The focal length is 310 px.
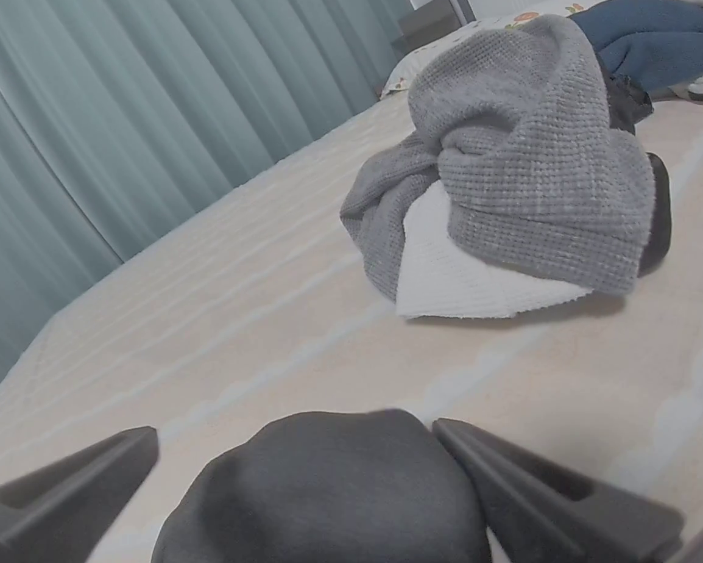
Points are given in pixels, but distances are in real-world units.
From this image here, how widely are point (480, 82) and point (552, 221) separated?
104mm

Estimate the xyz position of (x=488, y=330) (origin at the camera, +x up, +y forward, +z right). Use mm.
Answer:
(-24, 154, 69)

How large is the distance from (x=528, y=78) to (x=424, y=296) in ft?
0.399

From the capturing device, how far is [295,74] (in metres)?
1.099

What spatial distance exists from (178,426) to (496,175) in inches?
9.17

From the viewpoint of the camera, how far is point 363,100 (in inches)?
50.39

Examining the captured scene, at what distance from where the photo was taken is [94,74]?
2.626ft

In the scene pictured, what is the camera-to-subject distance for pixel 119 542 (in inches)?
4.61

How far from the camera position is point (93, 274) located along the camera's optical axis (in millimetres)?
1103

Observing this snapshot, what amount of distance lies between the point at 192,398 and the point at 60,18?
1.529 meters

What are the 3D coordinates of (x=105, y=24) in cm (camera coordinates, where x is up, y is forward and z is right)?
(98.9, 73.6, -87.7)

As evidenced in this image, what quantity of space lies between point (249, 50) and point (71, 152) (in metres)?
0.828

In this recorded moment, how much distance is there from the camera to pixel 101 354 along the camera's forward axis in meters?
0.347

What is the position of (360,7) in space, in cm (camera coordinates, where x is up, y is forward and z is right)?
(118.0, 111.3, 9.4)

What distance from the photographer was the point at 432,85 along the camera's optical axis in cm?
18.7

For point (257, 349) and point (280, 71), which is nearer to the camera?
point (257, 349)

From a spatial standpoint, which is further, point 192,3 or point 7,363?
point 7,363

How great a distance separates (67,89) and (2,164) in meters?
0.452

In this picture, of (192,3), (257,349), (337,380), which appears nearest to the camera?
(337,380)

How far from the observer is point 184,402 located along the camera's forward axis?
20.2 centimetres

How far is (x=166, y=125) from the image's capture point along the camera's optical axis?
99.5 cm

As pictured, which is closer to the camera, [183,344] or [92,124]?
[183,344]

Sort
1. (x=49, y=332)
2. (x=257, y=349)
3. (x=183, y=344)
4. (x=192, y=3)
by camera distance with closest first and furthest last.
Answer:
(x=257, y=349) → (x=183, y=344) → (x=49, y=332) → (x=192, y=3)
